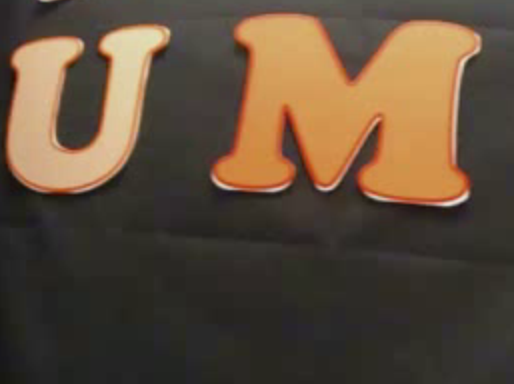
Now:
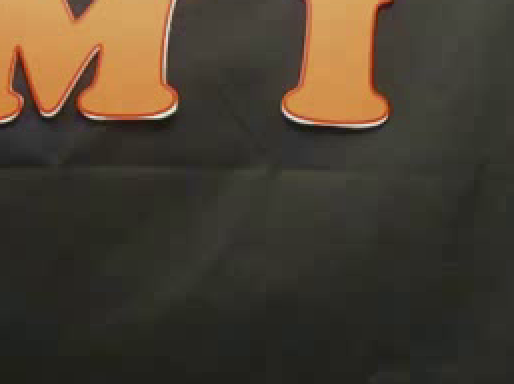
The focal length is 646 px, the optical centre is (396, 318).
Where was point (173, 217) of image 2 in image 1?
[458, 312]
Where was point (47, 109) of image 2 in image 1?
[323, 181]
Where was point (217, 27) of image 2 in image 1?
[503, 104]
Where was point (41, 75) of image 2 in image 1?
[314, 141]
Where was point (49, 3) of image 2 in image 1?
[317, 58]
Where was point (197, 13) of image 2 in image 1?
[483, 87]
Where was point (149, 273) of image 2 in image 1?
[427, 369]
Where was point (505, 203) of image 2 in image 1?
out of view
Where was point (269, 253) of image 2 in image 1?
out of view
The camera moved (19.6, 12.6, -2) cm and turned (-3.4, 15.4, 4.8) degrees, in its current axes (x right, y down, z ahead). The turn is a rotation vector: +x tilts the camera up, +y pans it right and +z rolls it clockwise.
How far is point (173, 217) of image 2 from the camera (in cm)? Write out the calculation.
In image 1: (458, 312)
Lens distortion: too large to triangulate
Depth ≈ 102.7 cm
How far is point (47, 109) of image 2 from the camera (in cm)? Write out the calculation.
In image 1: (323, 181)
Lens distortion: too large to triangulate
Depth ≈ 96.1 cm
